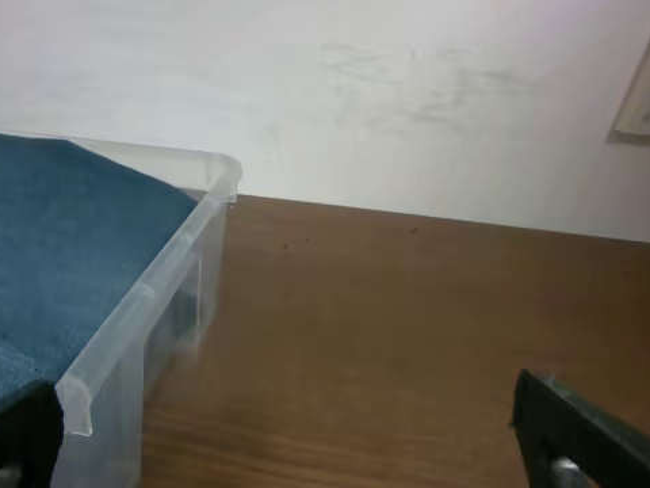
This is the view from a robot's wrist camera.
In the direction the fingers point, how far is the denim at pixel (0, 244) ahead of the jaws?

17.0 cm

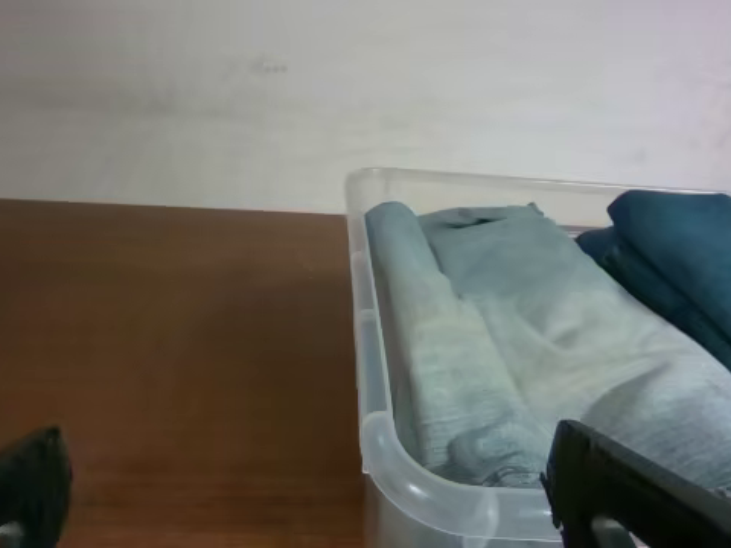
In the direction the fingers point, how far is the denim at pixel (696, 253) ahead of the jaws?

17.9 cm

